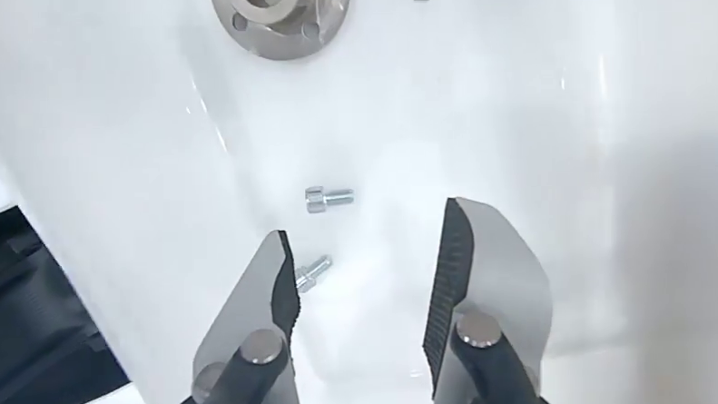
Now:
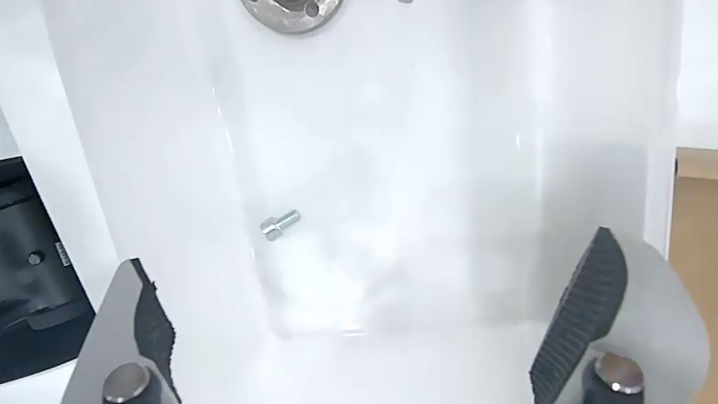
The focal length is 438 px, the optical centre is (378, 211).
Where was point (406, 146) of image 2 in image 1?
[442, 169]
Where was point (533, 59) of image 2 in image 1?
[587, 48]
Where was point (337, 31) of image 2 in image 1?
[343, 46]
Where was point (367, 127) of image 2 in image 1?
[394, 152]
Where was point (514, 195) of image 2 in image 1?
[576, 210]
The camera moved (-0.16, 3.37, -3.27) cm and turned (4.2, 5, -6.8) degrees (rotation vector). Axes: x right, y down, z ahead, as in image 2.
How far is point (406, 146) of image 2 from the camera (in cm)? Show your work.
Match in image 1: (442, 169)
Lens distortion: small
Without the rotation = (442, 169) rotated by (-4.2, -5, 6.8) degrees = (406, 207)
Parallax in y = 207 − 146 = 61 px
Pixels from centre = 207 − 211 = -4 px
Depth = (focal length × move down − pixels from centre × move ahead) / parallax = (438 × 3.37 − (-4) × (-3.27)) / 61 = (1476.06 − 13.08) / 61 = 1462.98 / 61 = 24.0 cm
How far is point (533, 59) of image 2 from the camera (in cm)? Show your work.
Match in image 1: (587, 48)
Lens distortion: too large to triangulate
Estimated depth ≈ 22.0 cm
